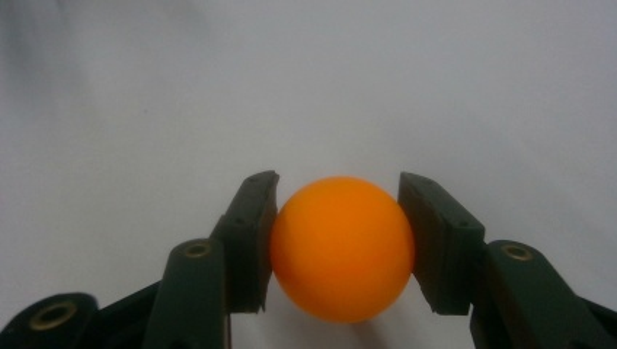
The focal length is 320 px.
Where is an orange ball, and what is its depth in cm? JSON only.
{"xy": [341, 285], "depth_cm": 7.1}
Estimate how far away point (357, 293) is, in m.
0.07
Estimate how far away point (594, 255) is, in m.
0.14
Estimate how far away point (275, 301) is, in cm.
12.7
